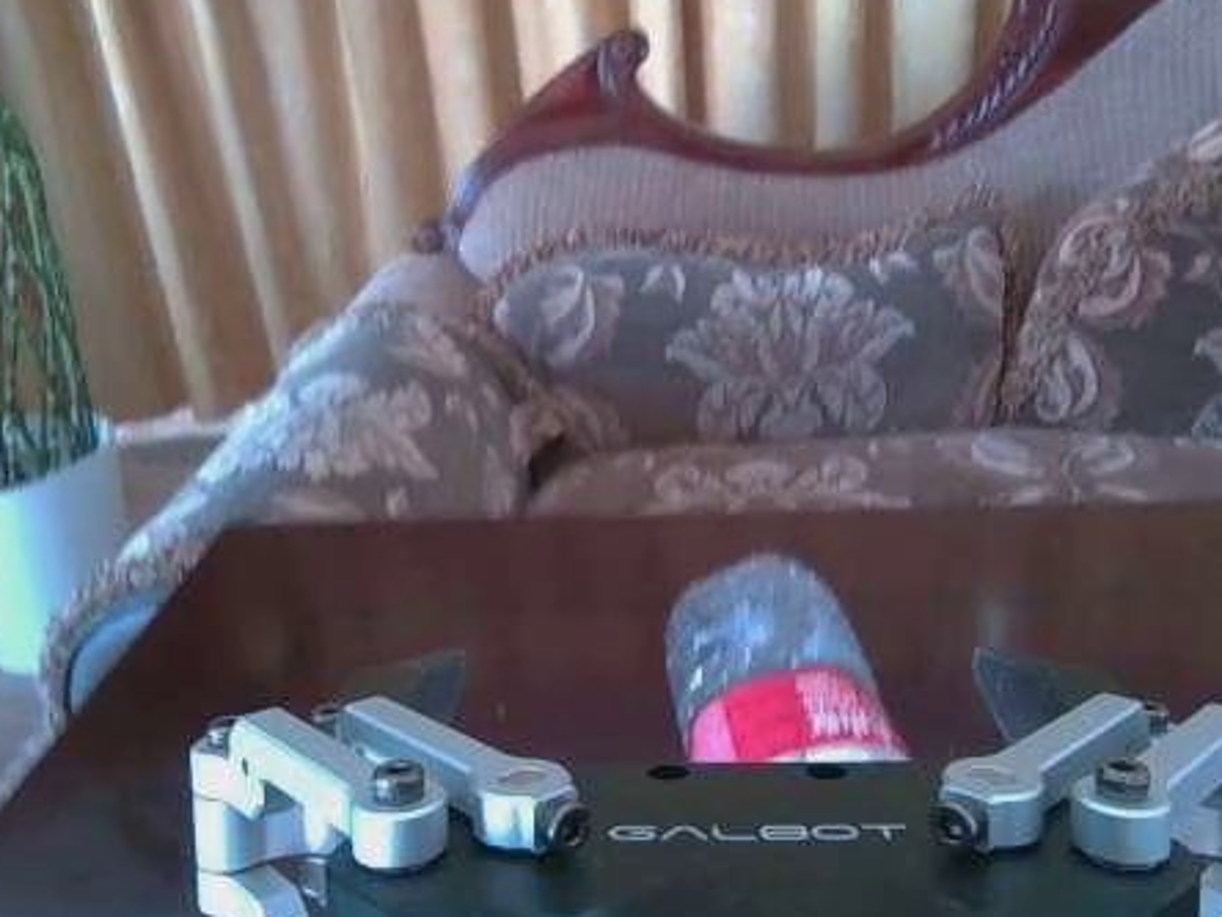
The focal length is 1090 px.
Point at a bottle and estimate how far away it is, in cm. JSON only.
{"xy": [772, 667], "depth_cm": 31.3}
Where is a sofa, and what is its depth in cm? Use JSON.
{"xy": [939, 309], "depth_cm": 140.3}
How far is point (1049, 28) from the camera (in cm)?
152.6
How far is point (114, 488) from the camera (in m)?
1.832
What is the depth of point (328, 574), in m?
0.485
